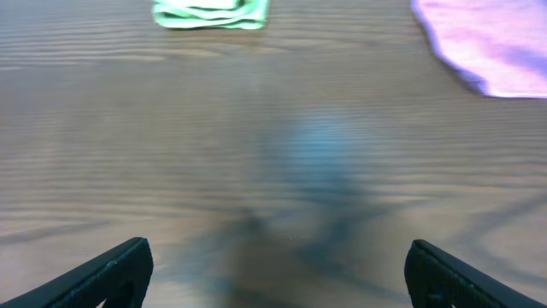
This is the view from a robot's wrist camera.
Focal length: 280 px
Of pixel 522,16 and pixel 268,113, the one sitting further away is pixel 522,16.
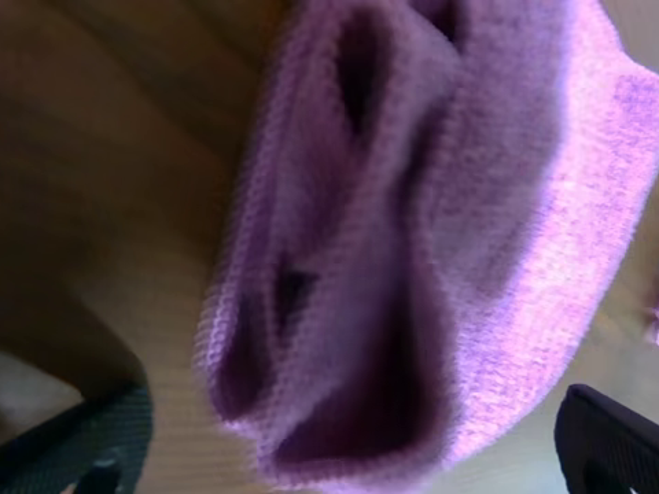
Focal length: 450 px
Of pixel 647,413 and pixel 176,187, the one sitting further away is pixel 647,413.
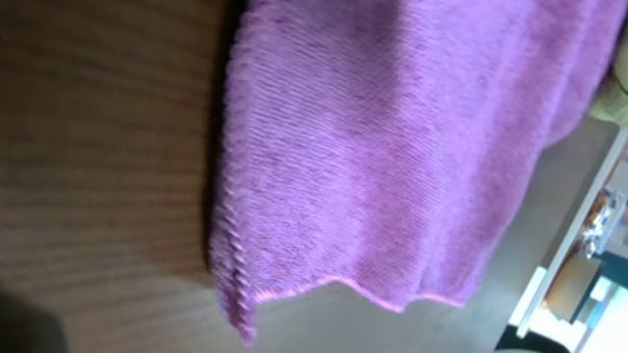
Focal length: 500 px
Of pixel 74,70 and pixel 355,68, the one sitting further away is pixel 355,68.
